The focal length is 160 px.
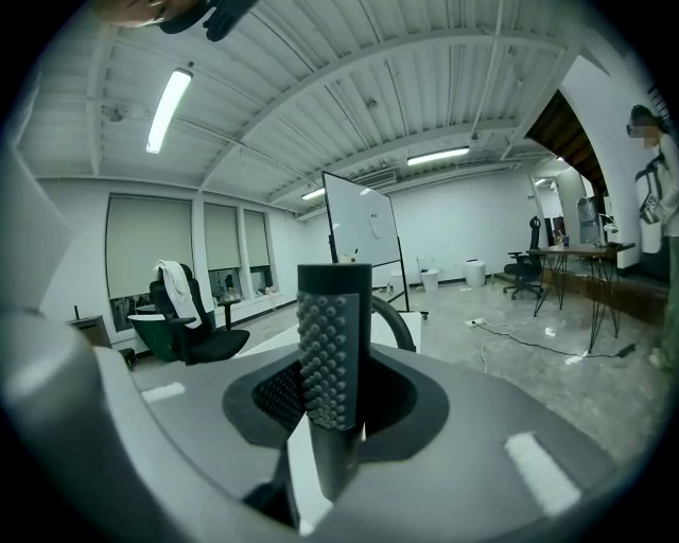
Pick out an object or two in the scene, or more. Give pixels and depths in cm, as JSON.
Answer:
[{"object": "whiteboard", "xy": [367, 243], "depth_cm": 154.7}]

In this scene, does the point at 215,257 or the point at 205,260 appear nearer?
the point at 205,260

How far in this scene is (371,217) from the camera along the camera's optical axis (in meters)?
1.673

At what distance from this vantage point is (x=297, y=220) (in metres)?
4.709

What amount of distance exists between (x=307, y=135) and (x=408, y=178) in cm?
259.4

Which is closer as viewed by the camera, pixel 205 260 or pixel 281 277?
pixel 205 260

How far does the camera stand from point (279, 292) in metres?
3.960

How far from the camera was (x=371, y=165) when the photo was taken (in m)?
3.079

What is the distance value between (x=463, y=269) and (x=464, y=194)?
180.2cm

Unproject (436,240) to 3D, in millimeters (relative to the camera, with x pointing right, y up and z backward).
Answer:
(2314, 644, -3492)

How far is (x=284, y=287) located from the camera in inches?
162.12

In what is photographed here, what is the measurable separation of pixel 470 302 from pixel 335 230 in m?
2.400

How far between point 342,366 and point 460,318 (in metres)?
2.339

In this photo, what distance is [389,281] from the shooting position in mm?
3908

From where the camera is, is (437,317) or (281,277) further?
(281,277)

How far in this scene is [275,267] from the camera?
3.949 m

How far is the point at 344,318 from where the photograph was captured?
0.074 metres

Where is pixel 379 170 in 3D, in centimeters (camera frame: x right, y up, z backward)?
(82.2, 203.2, -302.3)
